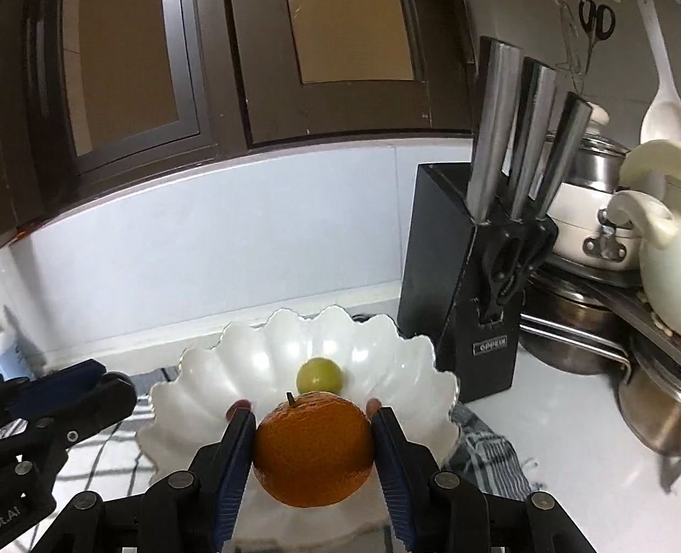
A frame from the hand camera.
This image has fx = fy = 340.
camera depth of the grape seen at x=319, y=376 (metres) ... 0.318
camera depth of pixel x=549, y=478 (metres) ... 0.221
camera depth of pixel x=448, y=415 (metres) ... 0.242
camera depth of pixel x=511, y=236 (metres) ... 0.221
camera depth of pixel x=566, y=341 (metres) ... 0.301
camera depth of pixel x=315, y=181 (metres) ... 0.395
